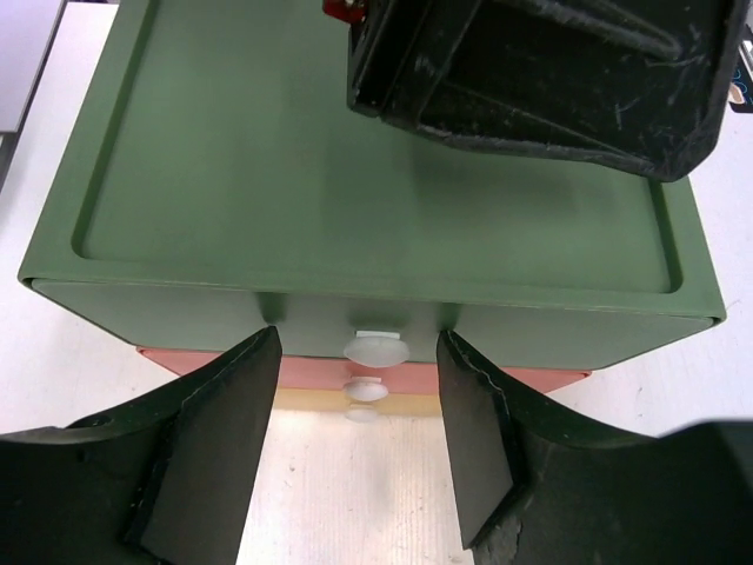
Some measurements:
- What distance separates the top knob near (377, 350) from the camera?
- around 5.8 inches
